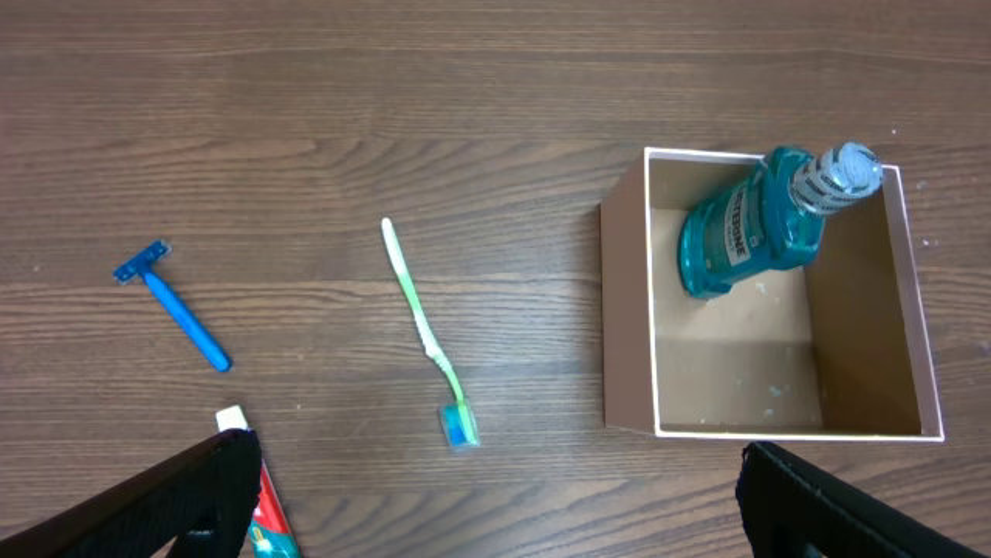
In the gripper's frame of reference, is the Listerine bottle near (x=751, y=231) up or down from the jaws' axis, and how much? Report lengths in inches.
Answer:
1.5 in down
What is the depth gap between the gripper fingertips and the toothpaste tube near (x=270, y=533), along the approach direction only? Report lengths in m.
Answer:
around 0.156 m
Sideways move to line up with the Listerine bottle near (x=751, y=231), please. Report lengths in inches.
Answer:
6.3 in right
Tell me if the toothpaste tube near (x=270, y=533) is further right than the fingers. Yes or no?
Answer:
no
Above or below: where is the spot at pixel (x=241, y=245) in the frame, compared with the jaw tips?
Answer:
above
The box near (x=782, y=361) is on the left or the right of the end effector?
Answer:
right
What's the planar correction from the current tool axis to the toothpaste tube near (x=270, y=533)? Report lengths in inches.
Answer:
6.0 in left and 9.0 in down
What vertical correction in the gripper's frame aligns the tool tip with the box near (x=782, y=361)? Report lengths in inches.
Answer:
6.7 in down
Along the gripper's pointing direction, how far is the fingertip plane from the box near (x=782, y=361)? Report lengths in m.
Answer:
around 0.273 m
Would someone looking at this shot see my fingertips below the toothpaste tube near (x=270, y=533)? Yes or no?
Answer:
no
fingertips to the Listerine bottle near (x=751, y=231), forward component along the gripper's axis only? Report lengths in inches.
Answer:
around 8.8 in
